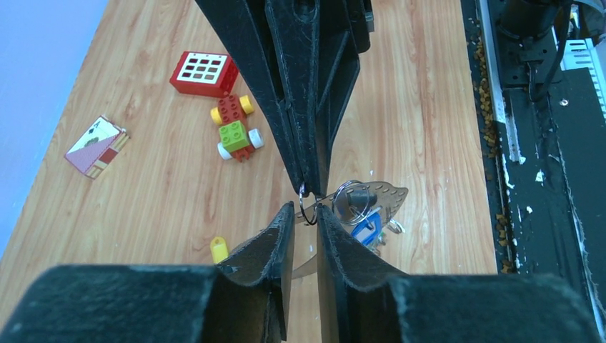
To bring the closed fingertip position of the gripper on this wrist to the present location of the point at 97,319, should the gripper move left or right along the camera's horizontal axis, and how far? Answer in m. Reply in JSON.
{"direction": "left", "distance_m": 0.020}

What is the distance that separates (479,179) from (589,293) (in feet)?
0.501

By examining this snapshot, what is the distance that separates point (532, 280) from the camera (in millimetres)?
35

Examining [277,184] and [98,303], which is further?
[277,184]

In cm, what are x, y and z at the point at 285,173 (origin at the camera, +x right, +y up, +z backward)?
(-3.2, 0.1, -43.3)

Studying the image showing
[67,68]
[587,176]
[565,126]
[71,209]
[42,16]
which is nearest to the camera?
[587,176]

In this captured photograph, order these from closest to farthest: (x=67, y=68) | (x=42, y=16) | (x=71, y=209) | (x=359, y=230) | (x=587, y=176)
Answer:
(x=359, y=230), (x=587, y=176), (x=71, y=209), (x=42, y=16), (x=67, y=68)

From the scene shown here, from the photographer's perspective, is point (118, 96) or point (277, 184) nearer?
point (277, 184)

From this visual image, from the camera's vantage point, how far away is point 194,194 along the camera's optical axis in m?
0.450

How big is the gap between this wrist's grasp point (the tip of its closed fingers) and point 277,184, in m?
0.284

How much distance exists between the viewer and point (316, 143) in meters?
0.132

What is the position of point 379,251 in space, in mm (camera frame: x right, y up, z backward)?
(85, -93, -371)

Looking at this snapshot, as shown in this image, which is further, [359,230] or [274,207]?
[274,207]

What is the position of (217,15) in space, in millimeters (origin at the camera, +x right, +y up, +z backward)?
(-34, 60, -115)

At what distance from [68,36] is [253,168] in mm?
484

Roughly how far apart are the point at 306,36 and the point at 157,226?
41.4 centimetres

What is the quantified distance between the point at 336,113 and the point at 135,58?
57.7 cm

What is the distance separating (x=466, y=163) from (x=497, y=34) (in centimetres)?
20.5

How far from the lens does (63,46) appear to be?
22.87 inches

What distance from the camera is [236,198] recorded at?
0.435m

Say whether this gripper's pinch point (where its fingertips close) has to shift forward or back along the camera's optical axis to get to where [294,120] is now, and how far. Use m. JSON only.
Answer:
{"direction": "back", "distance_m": 0.022}

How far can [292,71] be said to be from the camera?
0.120 m

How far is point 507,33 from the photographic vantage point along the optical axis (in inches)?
16.91

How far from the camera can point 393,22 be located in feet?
1.611

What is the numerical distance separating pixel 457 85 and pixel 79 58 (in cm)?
70.0

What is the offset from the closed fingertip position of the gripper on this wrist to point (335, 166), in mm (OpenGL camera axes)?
(38, 29, -273)

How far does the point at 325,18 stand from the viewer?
0.137 metres
